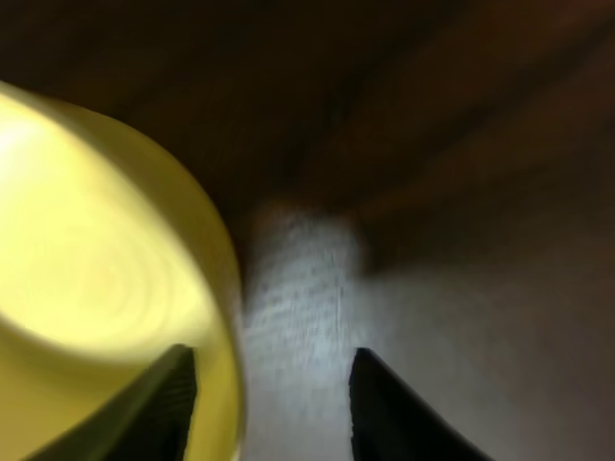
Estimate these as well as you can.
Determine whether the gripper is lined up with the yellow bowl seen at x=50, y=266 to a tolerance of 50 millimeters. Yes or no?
No.
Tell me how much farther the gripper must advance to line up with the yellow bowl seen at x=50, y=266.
3.3 centimeters.
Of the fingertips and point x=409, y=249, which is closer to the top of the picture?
Point x=409, y=249.
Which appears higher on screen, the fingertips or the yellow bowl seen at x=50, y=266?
The yellow bowl seen at x=50, y=266.
